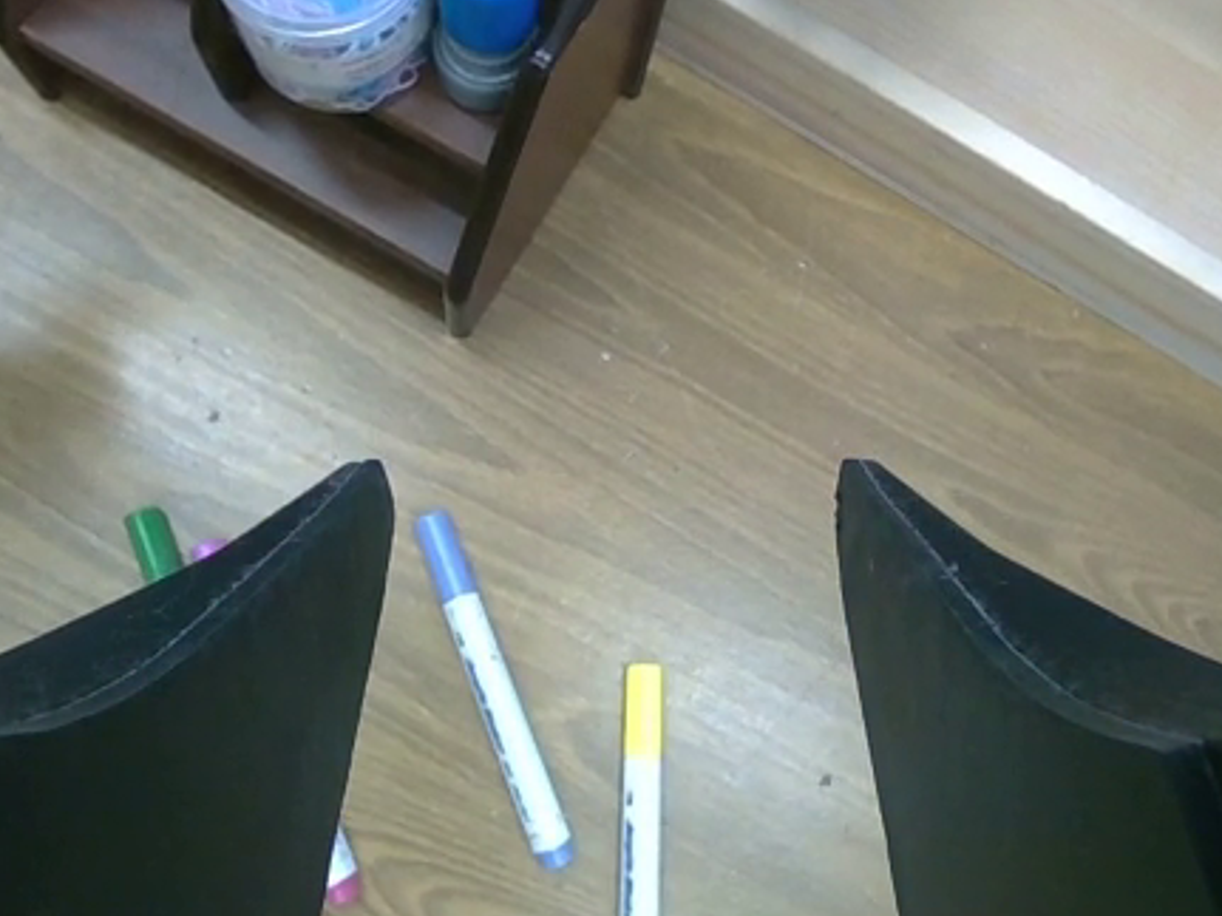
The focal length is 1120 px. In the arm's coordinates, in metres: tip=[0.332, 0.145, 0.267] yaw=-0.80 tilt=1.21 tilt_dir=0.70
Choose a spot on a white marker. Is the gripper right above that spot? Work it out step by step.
White marker: pixel (642, 710)
Where the gripper would land: (518, 633)
Offset right in the image ≈ 0.041 m
Offset up in the image ≈ -0.026 m
Image right, in the arm's axes = (cos(yaw), sin(yaw)) = (cos(-0.80), sin(-0.80)) = (0.697, -0.717)
Image up, in the arm's axes = (-sin(yaw), cos(yaw)) = (0.717, 0.697)
Move = offset right * image right + offset up * image up = 0.041 * (0.697, -0.717) + (-0.026) * (0.717, 0.697) = (0.010, -0.048) m
Target = tip + move = (0.332, 0.145) + (0.010, -0.048) = (0.342, 0.097) m
Distance to move = sqrt(0.010^2 + (-0.048)^2) = 0.049 m
Lined up (within 0.02 m)? 0.049 >= 0.02, so no
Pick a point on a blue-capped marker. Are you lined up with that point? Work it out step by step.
Blue-capped marker: pixel (497, 701)
Where the gripper would land: (518, 633)
Offset right in the image ≈ -0.007 m
Offset up in the image ≈ -0.023 m
Image right, in the arm's axes = (cos(yaw), sin(yaw)) = (cos(-0.80), sin(-0.80)) = (0.697, -0.717)
Image up, in the arm's axes = (-sin(yaw), cos(yaw)) = (0.717, 0.697)
Move = offset right * image right + offset up * image up = -0.007 * (0.697, -0.717) + (-0.023) * (0.717, 0.697) = (-0.021, -0.011) m
Target = tip + move = (0.332, 0.145) + (-0.021, -0.011) = (0.311, 0.134) m
Distance to move = sqrt((-0.021)^2 + (-0.011)^2) = 0.024 m
Lined up (within 0.02 m)? 0.024 >= 0.02, so no
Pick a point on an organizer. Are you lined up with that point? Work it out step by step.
Organizer: pixel (100, 1)
Where the gripper would land: (518, 633)
Offset right in the image ≈ -0.151 m
Offset up in the image ≈ 0.204 m
Image right, in the arm's axes = (cos(yaw), sin(yaw)) = (cos(-0.80), sin(-0.80)) = (0.697, -0.717)
Image up, in the arm's axes = (-sin(yaw), cos(yaw)) = (0.717, 0.697)
Move = offset right * image right + offset up * image up = -0.151 * (0.697, -0.717) + 0.204 * (0.717, 0.697) = (0.041, 0.250) m
Target = tip + move = (0.332, 0.145) + (0.041, 0.250) = (0.373, 0.395) m
Distance to move = sqrt(0.041^2 + 0.250^2) = 0.253 m
Lined up (within 0.02 m)? 0.253 >= 0.02, so no
